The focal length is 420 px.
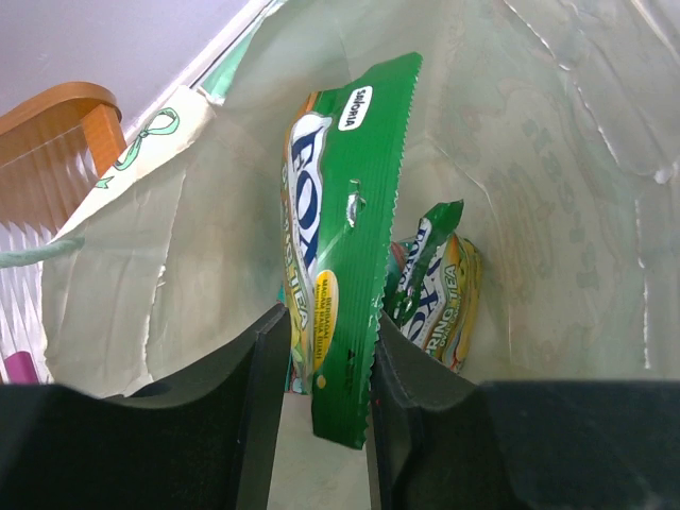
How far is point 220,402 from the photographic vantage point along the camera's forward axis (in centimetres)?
7.0

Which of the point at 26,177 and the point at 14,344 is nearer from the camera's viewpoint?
the point at 14,344

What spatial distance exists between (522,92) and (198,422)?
20.5 cm

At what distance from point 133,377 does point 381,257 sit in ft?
0.35

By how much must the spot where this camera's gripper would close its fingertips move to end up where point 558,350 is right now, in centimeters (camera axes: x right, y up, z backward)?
(12.2, -2.9, -7.2)

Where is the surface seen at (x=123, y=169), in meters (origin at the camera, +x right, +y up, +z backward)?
(-0.070, 0.029, -0.132)

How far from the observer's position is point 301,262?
0.402ft

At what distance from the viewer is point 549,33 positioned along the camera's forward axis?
16.3cm

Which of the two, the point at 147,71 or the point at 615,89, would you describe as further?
the point at 147,71

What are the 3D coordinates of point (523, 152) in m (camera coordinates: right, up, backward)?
(0.096, 0.058, -0.221)

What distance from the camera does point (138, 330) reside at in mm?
155

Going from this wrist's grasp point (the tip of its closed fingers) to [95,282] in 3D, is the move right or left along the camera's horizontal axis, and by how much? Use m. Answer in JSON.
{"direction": "left", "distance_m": 0.077}

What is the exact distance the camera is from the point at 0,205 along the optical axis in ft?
0.95

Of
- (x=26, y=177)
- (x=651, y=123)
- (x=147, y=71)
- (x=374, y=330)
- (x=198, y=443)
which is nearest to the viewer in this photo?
(x=198, y=443)

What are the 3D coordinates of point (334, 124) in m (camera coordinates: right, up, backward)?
(-0.003, 0.041, -0.124)

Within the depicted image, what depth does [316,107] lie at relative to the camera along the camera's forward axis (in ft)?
0.45

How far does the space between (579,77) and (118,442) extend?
188 millimetres

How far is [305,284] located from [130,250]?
2.84 inches

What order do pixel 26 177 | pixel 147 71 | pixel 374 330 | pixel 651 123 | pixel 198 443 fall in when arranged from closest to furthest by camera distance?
pixel 198 443 < pixel 374 330 < pixel 651 123 < pixel 26 177 < pixel 147 71

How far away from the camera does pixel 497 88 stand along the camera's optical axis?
21.2 cm

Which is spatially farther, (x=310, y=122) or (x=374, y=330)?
(x=310, y=122)

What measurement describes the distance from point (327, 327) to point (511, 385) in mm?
80

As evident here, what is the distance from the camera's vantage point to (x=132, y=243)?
5.83 inches

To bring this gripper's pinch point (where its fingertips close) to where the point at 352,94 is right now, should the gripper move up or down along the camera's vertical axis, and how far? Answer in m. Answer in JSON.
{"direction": "up", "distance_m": 0.069}

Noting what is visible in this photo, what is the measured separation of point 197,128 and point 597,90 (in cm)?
14.6

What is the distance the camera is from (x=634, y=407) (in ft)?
0.11

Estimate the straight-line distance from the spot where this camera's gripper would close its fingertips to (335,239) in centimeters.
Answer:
4.2
